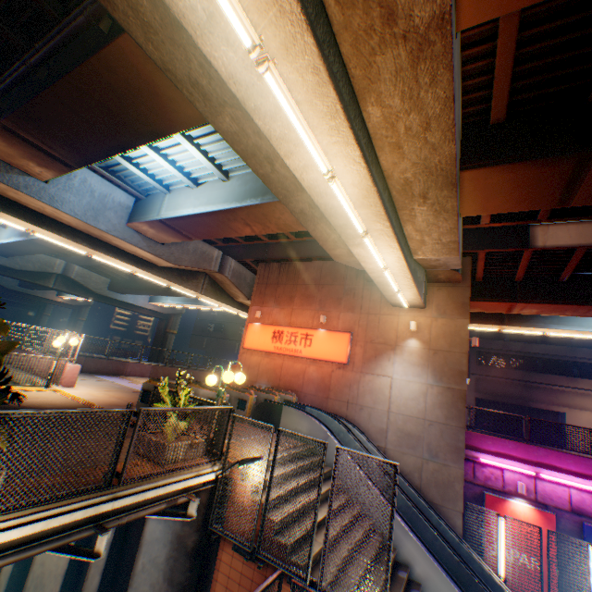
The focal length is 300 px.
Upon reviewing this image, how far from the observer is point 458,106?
6.06 m

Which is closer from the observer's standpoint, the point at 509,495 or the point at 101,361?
the point at 509,495

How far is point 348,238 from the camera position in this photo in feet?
27.8

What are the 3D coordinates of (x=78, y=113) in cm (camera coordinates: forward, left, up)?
(762, 561, 471)

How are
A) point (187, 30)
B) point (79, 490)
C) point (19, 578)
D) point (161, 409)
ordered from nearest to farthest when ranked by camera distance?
point (187, 30)
point (79, 490)
point (161, 409)
point (19, 578)

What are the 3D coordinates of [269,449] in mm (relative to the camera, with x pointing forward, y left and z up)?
(6375, 568, -3297)

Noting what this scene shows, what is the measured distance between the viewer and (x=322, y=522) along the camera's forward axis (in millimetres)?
7359

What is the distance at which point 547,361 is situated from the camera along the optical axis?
31438mm

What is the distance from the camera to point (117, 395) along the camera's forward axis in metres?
12.6

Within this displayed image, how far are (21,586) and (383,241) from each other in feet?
48.4

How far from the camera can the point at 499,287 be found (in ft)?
52.2

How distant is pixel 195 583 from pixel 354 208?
903cm

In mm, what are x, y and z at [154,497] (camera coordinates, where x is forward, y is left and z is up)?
(5605, 2671, -3810)

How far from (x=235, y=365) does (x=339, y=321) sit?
7241mm

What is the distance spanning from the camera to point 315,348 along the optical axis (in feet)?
52.0

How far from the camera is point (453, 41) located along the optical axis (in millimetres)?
4191

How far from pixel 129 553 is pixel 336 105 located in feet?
35.5

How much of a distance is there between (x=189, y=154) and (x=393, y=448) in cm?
1456

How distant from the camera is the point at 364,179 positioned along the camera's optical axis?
592cm

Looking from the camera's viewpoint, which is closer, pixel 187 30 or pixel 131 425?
pixel 187 30

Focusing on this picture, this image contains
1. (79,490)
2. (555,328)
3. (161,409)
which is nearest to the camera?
(79,490)

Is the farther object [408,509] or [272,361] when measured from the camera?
[272,361]

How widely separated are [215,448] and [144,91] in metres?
8.29
